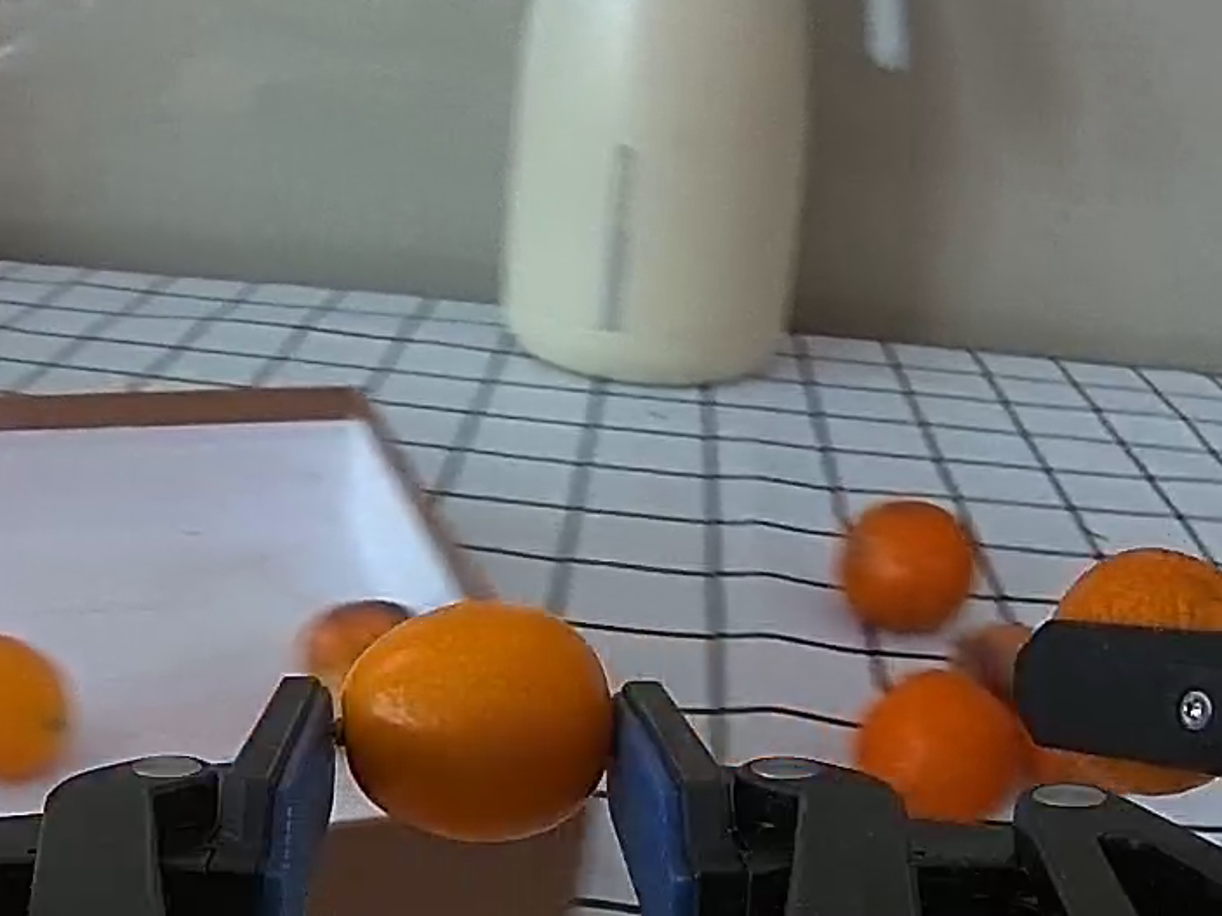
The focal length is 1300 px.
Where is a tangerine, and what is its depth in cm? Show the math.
Position in the image: (478, 708)
Opposite edges: (476, 602), (476, 842)
Size in the image = 842 - 602 = 240 px
Physical size ≈ 2.7 cm
Depth = focal length * physical size / size in the image = 1300 * 2.7 / 240 = 14.6 cm
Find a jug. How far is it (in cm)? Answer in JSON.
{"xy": [652, 199], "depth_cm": 53.6}
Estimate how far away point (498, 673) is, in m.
0.139
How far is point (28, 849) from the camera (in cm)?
9.4
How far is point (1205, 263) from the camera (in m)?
0.634
